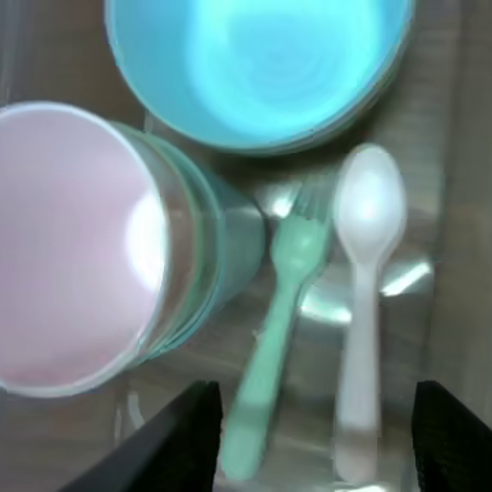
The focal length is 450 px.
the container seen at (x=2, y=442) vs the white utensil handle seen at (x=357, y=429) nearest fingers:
the white utensil handle
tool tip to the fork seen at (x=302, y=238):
13.4 cm
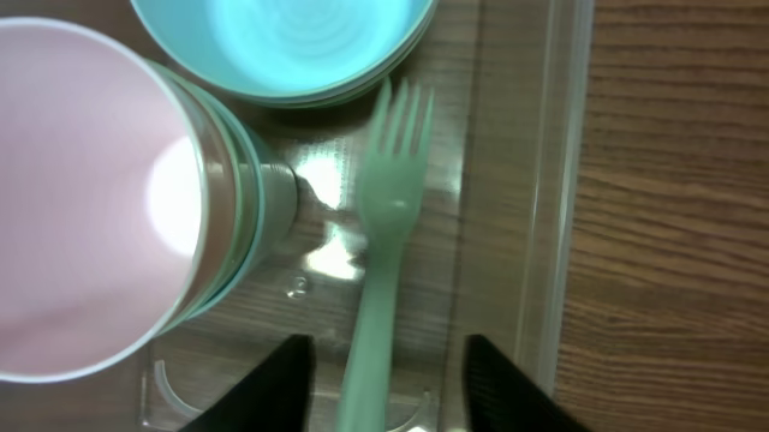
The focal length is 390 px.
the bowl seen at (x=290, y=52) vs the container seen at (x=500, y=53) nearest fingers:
the bowl
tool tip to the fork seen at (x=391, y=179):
11.9 cm
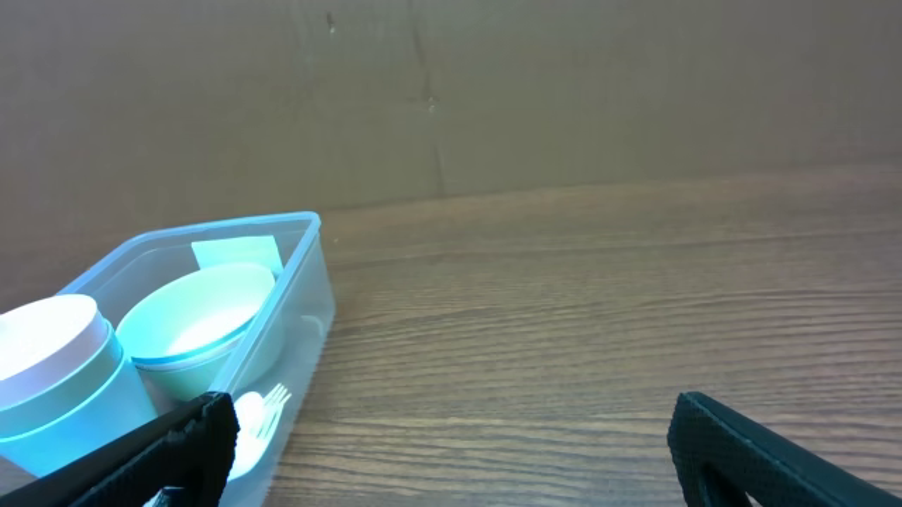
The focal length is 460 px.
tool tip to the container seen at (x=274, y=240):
35.4 cm
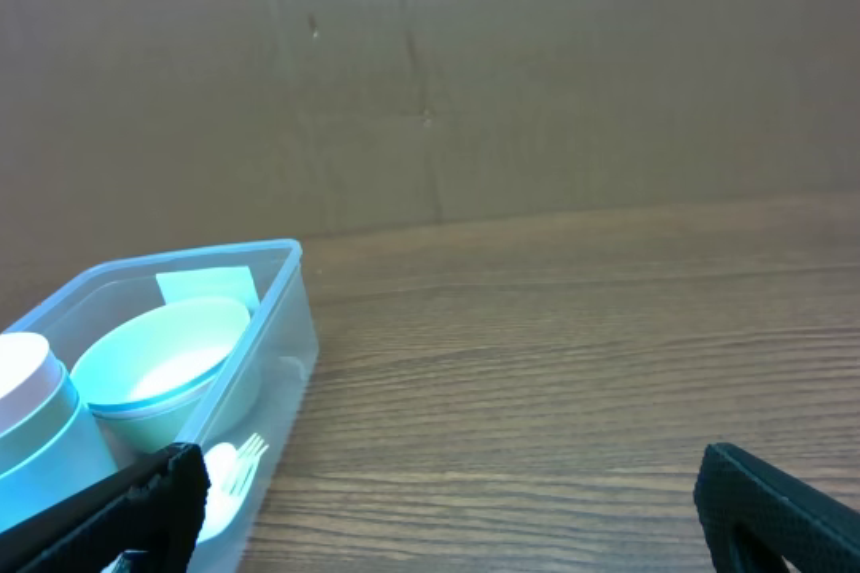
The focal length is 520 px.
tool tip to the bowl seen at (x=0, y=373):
26.9 cm
